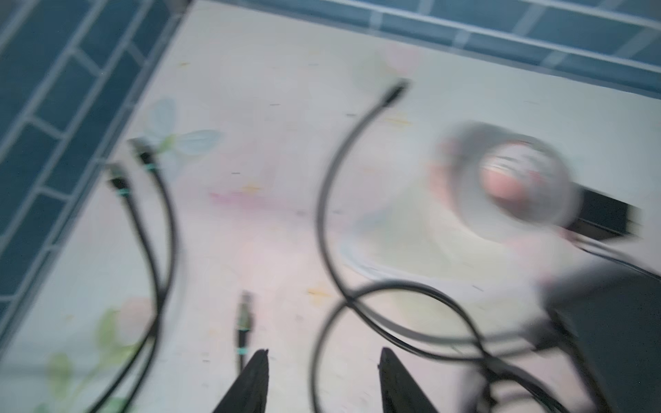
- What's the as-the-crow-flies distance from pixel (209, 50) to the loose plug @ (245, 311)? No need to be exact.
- Around 34 centimetres.
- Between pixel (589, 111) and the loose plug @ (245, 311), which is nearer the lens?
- The loose plug @ (245, 311).
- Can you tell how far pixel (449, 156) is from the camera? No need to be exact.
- Around 28 centimetres.
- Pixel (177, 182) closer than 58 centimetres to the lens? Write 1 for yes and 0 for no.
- 1
